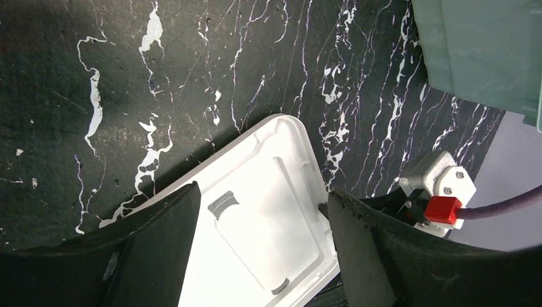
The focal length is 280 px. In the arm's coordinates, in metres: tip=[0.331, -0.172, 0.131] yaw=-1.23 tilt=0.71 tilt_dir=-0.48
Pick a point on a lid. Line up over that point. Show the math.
Lid: at (264, 263)
Going straight down, the gripper lands at: (192, 131)
Error right in the picture ≈ 0.072 m
Error up in the picture ≈ -0.187 m
Picture right, in the arm's axes = (cos(yaw), sin(yaw)) = (cos(-1.23), sin(-1.23)) = (0.334, -0.942)
Picture up, in the arm's axes = (-sin(yaw), cos(yaw)) = (0.942, 0.334)
Move = error right * picture right + error up * picture up = 0.072 * (0.334, -0.942) + (-0.187) * (0.942, 0.334) = (-0.152, -0.130) m
Goal = tip + move = (0.331, -0.172) + (-0.152, -0.130) = (0.179, -0.302) m
Length of the move = sqrt((-0.152)^2 + (-0.130)^2) = 0.200 m
Already lined up (within 0.02 m)? 0.200 >= 0.02, so no
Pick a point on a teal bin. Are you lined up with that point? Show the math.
Teal bin: at (480, 34)
Going straight down, the gripper lands at: (192, 131)
Error right in the picture ≈ 0.272 m
Error up in the picture ≈ 0.078 m
Picture right, in the arm's axes = (cos(yaw), sin(yaw)) = (cos(-1.23), sin(-1.23)) = (0.334, -0.942)
Picture up, in the arm's axes = (-sin(yaw), cos(yaw)) = (0.942, 0.334)
Move = error right * picture right + error up * picture up = 0.272 * (0.334, -0.942) + 0.078 * (0.942, 0.334) = (0.164, -0.230) m
Goal = tip + move = (0.331, -0.172) + (0.164, -0.230) = (0.495, -0.402) m
Length of the move = sqrt(0.164^2 + (-0.230)^2) = 0.282 m
Lined up (within 0.02 m)? 0.282 >= 0.02, so no
